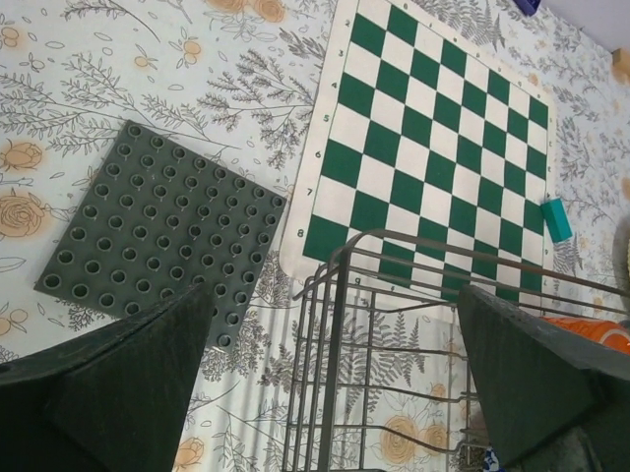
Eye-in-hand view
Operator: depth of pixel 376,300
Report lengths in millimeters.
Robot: approx. 371 millimeters
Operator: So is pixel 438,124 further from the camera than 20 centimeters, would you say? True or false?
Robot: true
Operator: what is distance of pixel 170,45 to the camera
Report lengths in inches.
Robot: approx. 13.1 inches
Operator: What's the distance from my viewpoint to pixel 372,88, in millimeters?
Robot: approx. 415 millimeters
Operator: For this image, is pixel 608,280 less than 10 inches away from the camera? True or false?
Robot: false
